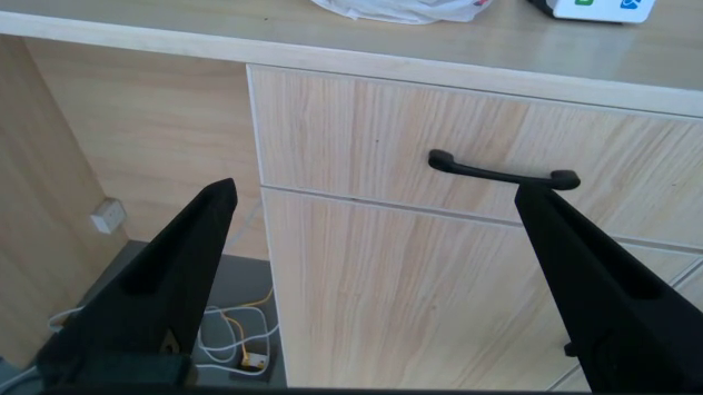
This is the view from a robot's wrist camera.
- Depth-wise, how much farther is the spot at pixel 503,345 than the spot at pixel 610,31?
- Depth difference is 17.4 centimeters.
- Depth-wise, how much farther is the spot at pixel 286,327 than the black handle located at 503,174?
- Depth difference is 28.0 centimeters.
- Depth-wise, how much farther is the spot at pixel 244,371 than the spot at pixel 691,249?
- Depth difference is 71.6 centimeters.
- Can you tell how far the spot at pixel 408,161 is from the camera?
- 33.4 centimeters or so.
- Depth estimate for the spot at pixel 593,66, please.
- Its depth is about 28.2 centimeters.
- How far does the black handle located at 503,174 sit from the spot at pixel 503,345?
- Just about 32.6 centimeters.
